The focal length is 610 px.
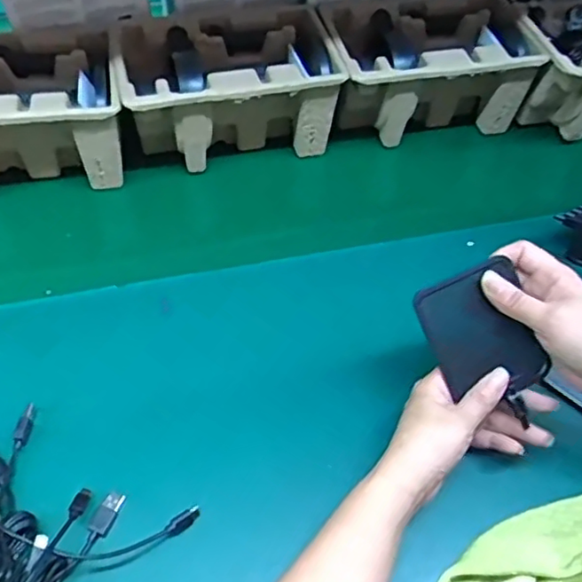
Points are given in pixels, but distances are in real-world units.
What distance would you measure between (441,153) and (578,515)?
47.7cm

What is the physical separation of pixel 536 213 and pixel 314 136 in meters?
0.284

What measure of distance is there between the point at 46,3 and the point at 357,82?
1.107 ft

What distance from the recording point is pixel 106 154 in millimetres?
615

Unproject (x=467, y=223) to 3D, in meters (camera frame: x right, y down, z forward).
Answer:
(0.217, -0.083, 0.746)

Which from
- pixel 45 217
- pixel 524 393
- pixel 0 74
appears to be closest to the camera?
pixel 524 393

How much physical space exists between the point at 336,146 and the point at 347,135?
0.119ft

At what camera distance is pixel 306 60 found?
2.163ft

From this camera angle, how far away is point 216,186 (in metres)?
0.721

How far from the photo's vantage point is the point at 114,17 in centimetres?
66.3

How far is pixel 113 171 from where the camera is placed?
634mm

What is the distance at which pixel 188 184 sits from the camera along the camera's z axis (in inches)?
28.17

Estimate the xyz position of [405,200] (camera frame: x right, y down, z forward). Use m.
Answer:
(0.139, -0.110, 0.735)

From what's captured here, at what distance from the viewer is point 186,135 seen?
62.4cm

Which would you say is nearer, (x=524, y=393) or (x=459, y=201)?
(x=524, y=393)

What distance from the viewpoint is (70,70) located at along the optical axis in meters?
0.620

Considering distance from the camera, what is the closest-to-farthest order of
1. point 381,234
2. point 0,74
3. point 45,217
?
point 0,74 < point 45,217 < point 381,234

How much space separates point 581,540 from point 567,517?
0.012 metres

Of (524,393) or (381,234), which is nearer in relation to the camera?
(524,393)

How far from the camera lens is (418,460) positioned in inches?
16.31

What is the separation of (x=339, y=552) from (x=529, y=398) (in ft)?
0.578

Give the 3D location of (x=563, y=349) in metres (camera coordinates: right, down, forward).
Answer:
(0.186, 0.040, 0.413)
